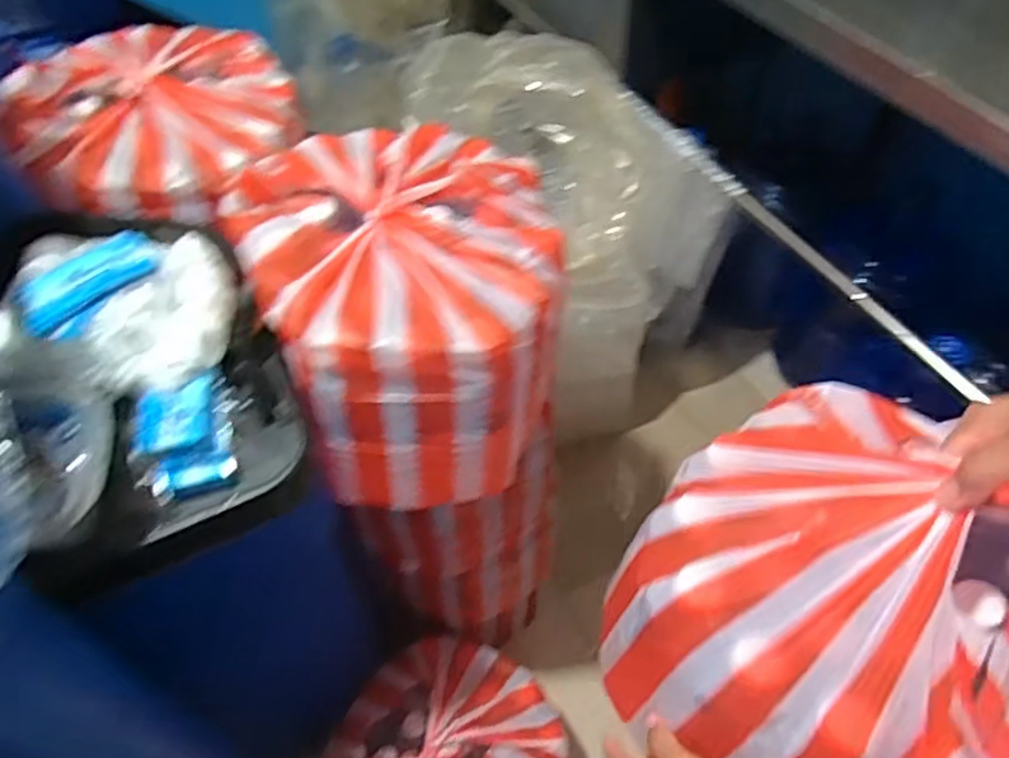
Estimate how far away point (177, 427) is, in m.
0.523
